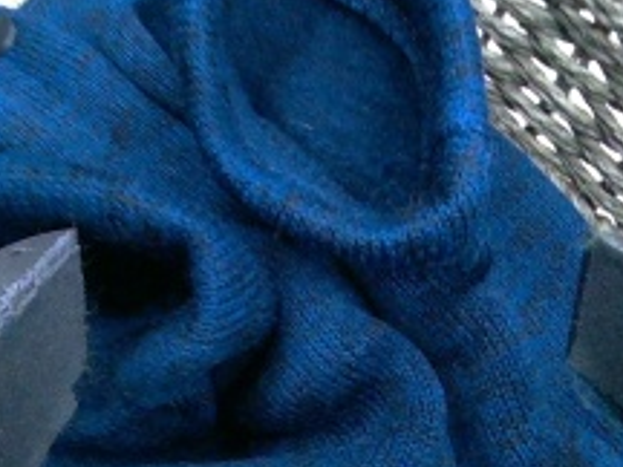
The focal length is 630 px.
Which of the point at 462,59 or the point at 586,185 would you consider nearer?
the point at 462,59

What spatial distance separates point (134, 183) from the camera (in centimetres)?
11.6

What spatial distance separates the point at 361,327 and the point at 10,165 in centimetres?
7.3

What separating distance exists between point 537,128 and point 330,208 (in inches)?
3.26

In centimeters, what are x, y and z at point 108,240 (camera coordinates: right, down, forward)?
(-3.8, 0.1, 11.6)

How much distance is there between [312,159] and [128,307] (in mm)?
45

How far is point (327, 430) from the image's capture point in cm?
11.2

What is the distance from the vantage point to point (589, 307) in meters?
0.093

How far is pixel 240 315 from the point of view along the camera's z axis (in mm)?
109

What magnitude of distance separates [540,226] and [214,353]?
0.081 m

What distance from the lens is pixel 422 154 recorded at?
0.363 feet

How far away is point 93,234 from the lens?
115 mm

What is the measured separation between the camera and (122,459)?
0.114 meters

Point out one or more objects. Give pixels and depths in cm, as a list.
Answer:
- blue garment [298,312]: 11.2 cm

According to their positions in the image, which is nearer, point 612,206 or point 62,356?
point 62,356

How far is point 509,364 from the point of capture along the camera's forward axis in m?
0.114

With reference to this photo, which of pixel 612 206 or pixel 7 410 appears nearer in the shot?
pixel 7 410

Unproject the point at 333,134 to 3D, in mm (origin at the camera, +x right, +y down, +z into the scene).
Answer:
(4, -20, 125)
